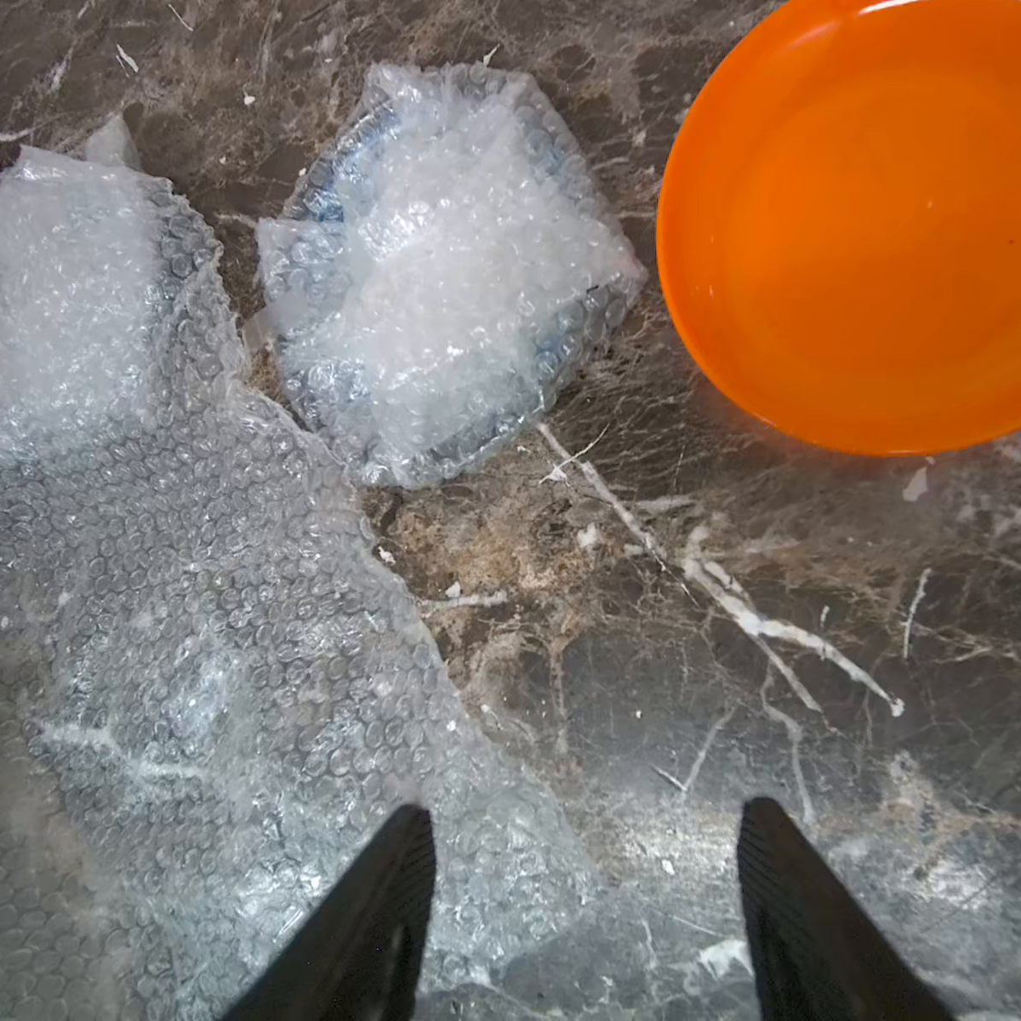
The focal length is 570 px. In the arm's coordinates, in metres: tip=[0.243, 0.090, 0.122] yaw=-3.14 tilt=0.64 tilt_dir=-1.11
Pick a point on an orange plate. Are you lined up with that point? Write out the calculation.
Orange plate: at (937, 222)
Going straight down, the gripper lands at: (689, 693)
Error right in the picture ≈ 0.084 m
Error up in the picture ≈ 0.149 m
Picture right, in the arm's axes = (cos(yaw), sin(yaw)) = (cos(-3.14), sin(-3.14)) = (-1.000, -0.002)
Picture up, in the arm's axes = (-sin(yaw), cos(yaw)) = (0.002, -1.000)
Move = error right · picture right + error up · picture up = 0.084 · (-1.000, -0.002) + 0.149 · (0.002, -1.000) = (-0.084, -0.149) m
Target = tip + move = (0.243, 0.090) + (-0.084, -0.149) = (0.159, -0.059) m
Distance to move = √((-0.084)² + (-0.149)²) = 0.171 m
Lined up (within 0.02 m)? 0.171 ≥ 0.02, so no
